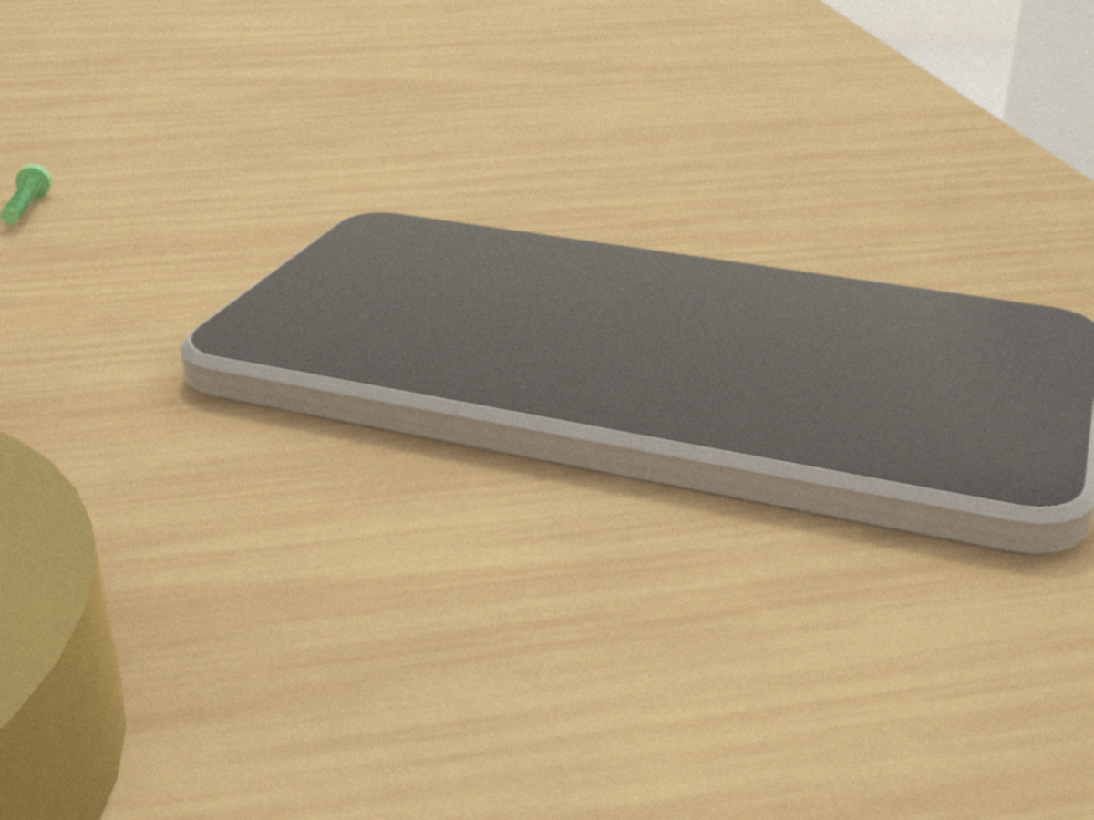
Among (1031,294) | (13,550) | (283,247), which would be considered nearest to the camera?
(13,550)

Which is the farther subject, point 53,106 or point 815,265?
point 53,106

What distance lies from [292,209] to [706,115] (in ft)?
0.394

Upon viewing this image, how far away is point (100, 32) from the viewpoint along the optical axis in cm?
45.7

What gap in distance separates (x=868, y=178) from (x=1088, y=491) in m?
0.150

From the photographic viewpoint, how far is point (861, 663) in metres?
0.183

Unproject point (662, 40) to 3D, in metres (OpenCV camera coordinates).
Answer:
(0.036, -0.115, 0.446)

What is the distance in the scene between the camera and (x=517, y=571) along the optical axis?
7.90 inches

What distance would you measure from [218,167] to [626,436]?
0.170m

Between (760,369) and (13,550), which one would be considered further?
(760,369)

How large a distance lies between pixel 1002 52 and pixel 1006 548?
2944 mm

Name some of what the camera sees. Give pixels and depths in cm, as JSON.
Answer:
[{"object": "phone", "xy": [680, 374], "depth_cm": 23.4}]

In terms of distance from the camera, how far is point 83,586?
15.7 centimetres

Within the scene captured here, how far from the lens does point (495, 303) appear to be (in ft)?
0.847

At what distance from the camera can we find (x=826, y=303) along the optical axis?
0.258 meters

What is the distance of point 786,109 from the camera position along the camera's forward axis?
38.5 centimetres

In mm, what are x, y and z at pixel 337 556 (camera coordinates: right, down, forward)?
(-30, 21, 204)

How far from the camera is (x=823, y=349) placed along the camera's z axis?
0.242 m
